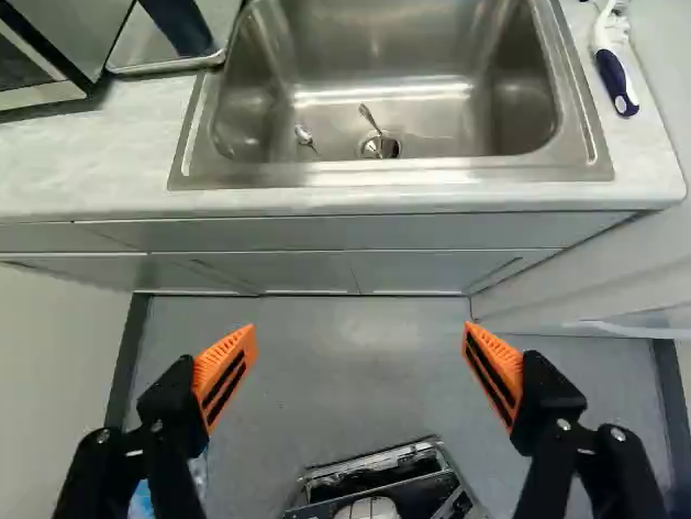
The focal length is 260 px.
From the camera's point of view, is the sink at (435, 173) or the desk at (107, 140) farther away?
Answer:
Looks like the desk.
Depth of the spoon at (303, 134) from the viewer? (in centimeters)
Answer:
Close to 65.3 centimeters.
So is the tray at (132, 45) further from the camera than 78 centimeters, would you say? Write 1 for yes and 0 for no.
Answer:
0
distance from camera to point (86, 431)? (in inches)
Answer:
Somewhere near 40.8 inches.
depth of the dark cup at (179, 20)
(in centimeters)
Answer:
Depth: 43.6 centimeters.
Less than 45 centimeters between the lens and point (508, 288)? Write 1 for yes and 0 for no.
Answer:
0
